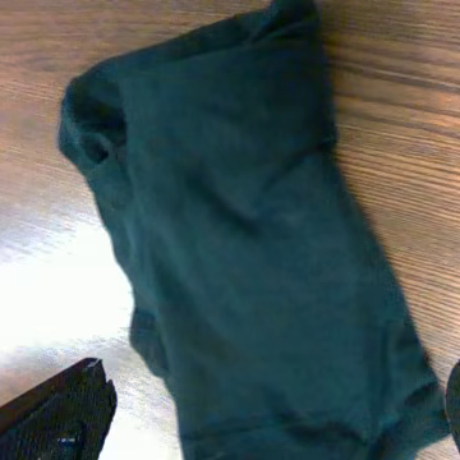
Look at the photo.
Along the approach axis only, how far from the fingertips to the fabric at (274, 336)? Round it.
0.10 meters

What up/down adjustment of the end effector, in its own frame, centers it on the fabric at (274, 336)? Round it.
Down 0.07 meters

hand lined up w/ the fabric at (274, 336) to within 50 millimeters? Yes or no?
No

